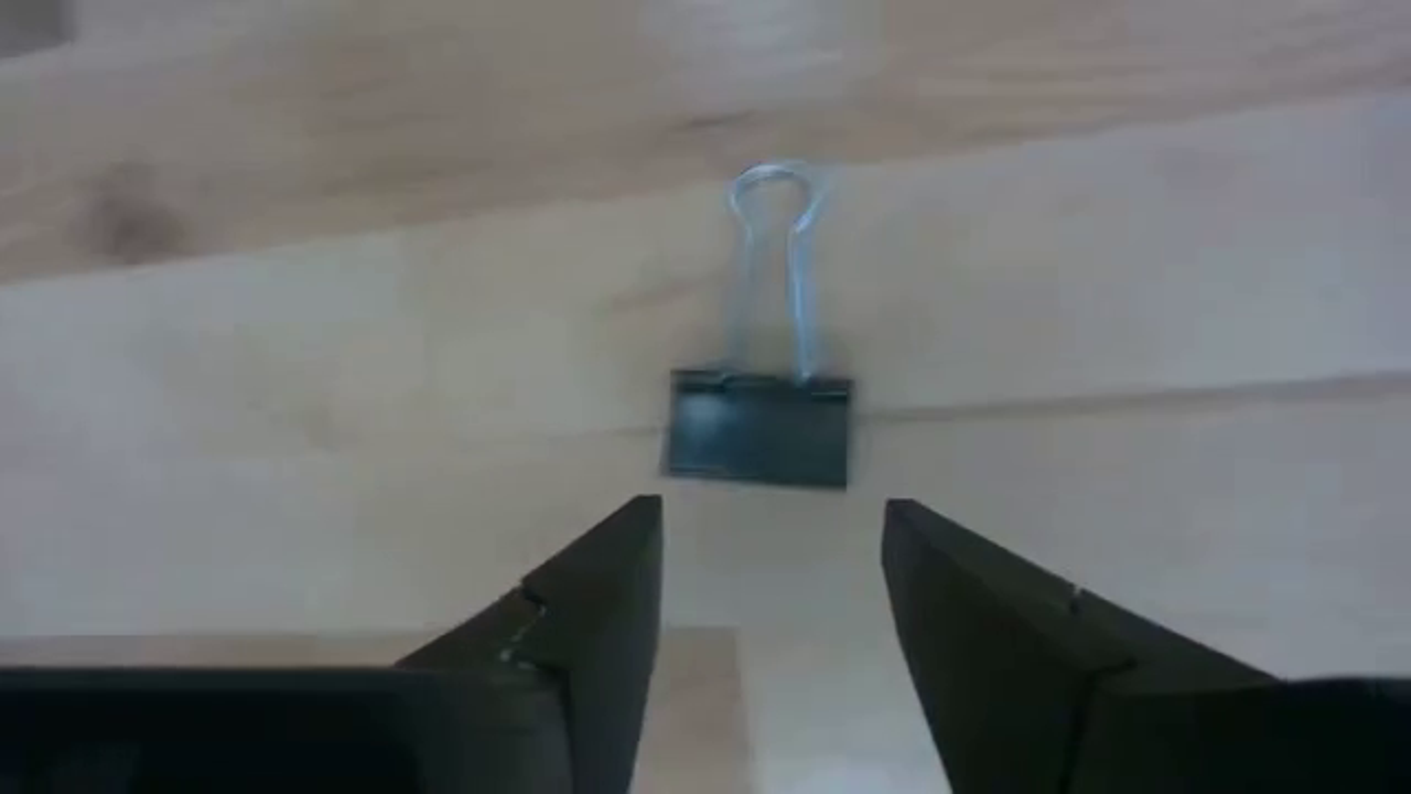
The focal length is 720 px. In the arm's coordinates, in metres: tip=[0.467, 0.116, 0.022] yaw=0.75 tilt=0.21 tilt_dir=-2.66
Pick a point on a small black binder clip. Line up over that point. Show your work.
Small black binder clip: at (759, 424)
Spot straight below the gripper: (792, 464)
Error right in the picture ≈ -0.006 m
Error up in the picture ≈ 0.007 m
Picture right, in the arm's axes = (cos(yaw), sin(yaw)) = (cos(0.75), sin(0.75)) = (0.732, 0.682)
Picture up, in the arm's axes = (-sin(yaw), cos(yaw)) = (-0.682, 0.732)
Move = error right · picture right + error up · picture up = -0.006 · (0.732, 0.682) + 0.007 · (-0.682, 0.732) = (-0.009, 0.001) m
Goal = tip + move = (0.467, 0.116) + (-0.009, 0.001) = (0.458, 0.117) m
Distance to move = √((-0.009)² + 0.001²) = 0.009 m
Lined up before the move (within 0.02 m)? 0.009 < 0.02, so yes
